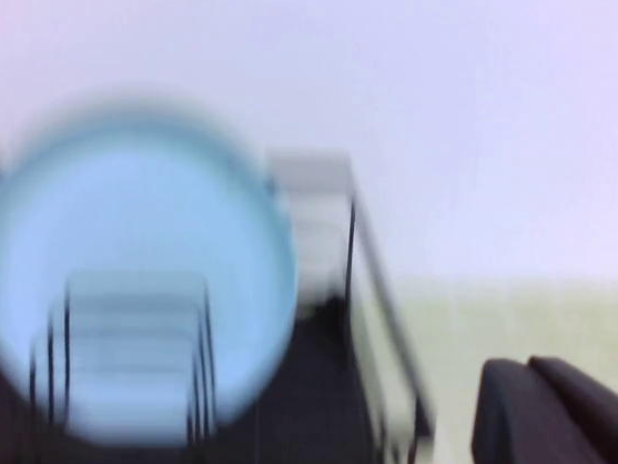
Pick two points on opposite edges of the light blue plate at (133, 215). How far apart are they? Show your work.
Actual span: about 21.1 cm
Edges: (133, 109), (138, 443)
Span in pixels = sqrt((138 - 133)^2 + (443 - 109)^2) = 334 px
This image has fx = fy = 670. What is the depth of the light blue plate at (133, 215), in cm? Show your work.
Distance from the camera = focal length * actual span / span in pixels = 670 * 21.1 / 334 = 42.3 cm
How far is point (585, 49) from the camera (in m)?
0.494
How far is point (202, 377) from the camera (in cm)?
42.2
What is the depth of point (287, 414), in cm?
47.2
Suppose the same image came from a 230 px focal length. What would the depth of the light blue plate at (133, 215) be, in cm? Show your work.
Distance from the camera = focal length * actual span / span in pixels = 230 * 21.1 / 334 = 14.5 cm
